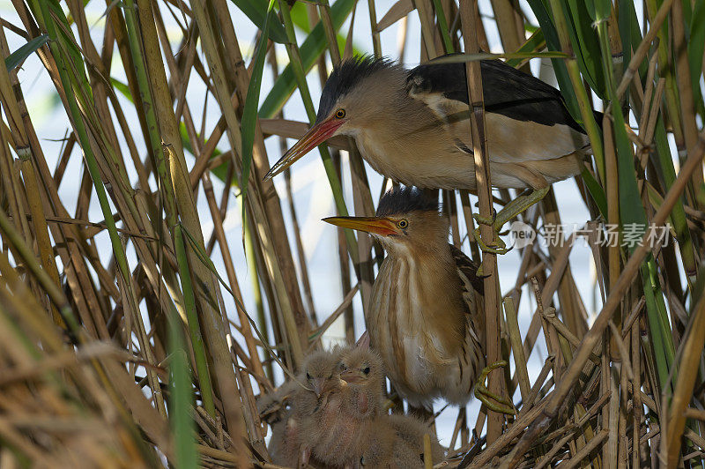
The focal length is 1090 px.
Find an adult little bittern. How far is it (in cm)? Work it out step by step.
Location: (441, 128)
Edges: (319, 107), (586, 149)
Size in the image = √((586 - 319)² + (149 - 107)²) = 270 px
Actual size ≈ 16.5 cm
Depth = focal length · actual size / size in the image = 1090 · 16.5 / 270 = 66.6 cm
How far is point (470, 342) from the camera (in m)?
0.698
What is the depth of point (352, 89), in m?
0.685
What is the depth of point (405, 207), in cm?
68.9
